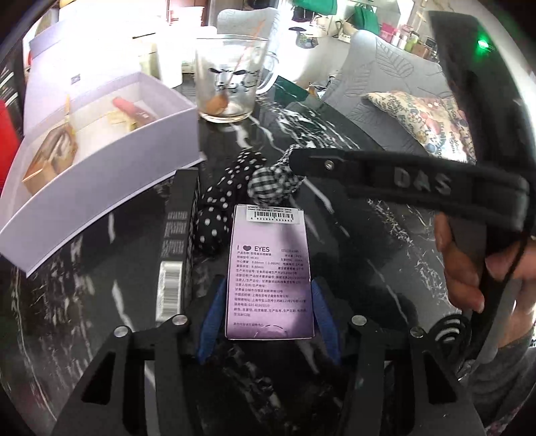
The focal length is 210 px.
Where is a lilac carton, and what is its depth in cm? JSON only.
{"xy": [268, 295], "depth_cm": 11.0}
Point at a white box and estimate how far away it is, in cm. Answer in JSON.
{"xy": [116, 164], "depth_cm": 11.8}
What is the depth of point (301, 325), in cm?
10.5
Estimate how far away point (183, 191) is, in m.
0.130
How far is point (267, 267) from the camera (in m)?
0.120
